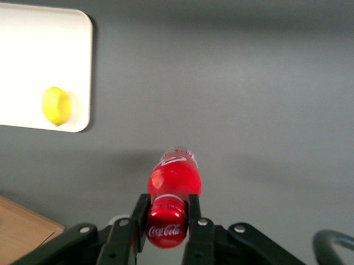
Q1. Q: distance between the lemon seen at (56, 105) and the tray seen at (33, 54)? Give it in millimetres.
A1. Around 141 millimetres.

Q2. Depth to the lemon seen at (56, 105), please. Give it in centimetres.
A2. Around 44.7 centimetres.

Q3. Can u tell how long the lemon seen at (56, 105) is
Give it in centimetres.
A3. Around 8.1 centimetres.

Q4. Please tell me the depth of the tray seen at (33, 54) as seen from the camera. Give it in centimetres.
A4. Around 47.7 centimetres.

